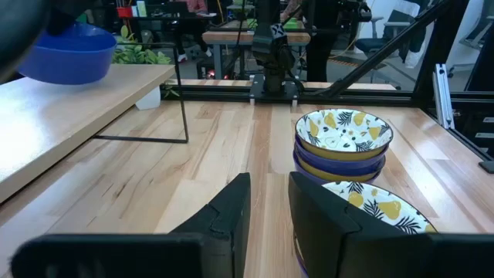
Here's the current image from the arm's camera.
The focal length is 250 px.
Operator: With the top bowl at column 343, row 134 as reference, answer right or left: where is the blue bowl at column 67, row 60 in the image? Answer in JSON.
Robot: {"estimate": "left"}
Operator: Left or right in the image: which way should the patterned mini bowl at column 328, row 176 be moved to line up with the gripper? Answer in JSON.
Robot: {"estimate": "left"}
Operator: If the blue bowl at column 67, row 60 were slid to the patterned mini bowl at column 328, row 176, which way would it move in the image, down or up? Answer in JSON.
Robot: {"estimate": "down"}
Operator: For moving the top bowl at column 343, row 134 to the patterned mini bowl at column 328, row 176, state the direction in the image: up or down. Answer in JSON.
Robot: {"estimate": "down"}
